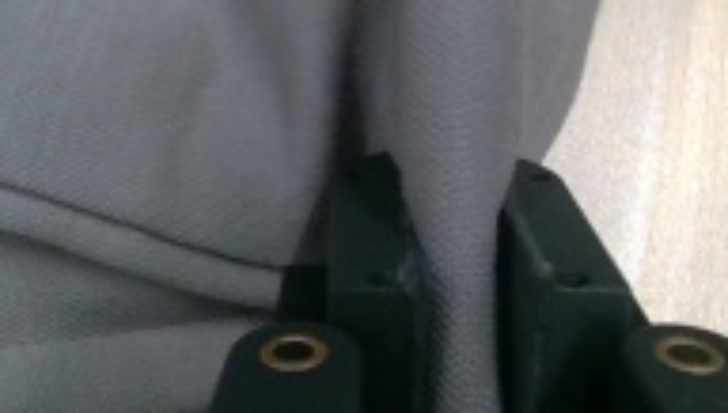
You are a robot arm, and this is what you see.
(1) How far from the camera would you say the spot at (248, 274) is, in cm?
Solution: 9.4
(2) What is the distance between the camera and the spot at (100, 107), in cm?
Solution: 9.7
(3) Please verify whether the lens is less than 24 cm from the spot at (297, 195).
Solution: Yes.
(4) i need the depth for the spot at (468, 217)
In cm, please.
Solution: 8.5
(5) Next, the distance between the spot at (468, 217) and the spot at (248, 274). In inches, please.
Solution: 1.0
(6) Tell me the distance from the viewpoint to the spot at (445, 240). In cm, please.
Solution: 8.5
